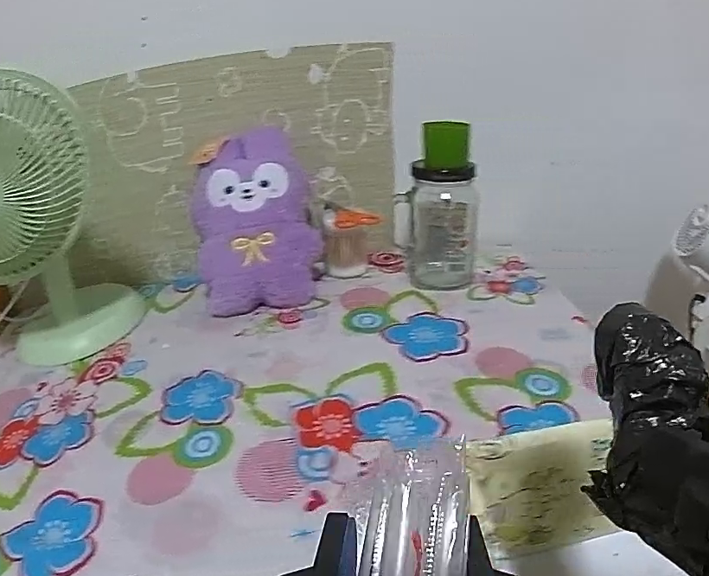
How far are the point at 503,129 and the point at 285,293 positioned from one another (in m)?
0.370

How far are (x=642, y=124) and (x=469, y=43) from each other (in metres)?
0.297

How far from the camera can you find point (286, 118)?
64.8cm

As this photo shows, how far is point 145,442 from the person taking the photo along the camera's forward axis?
393 mm

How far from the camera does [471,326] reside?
528 millimetres

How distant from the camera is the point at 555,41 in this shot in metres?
0.641

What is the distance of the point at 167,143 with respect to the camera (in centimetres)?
63.5

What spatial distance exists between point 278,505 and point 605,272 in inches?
26.65

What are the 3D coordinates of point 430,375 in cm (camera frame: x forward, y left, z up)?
(45.3, -6.5, -7.5)

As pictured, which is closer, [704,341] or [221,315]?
[221,315]

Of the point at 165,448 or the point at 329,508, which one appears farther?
the point at 165,448

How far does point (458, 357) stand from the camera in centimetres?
47.6

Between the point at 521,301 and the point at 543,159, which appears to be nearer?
the point at 521,301

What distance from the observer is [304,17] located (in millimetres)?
599

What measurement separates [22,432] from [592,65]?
32.19 inches

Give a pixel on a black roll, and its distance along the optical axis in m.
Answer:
(649, 386), 0.123 m

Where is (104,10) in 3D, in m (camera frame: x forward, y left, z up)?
(0.550, 0.312, 0.361)

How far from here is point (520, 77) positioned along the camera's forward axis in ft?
2.165
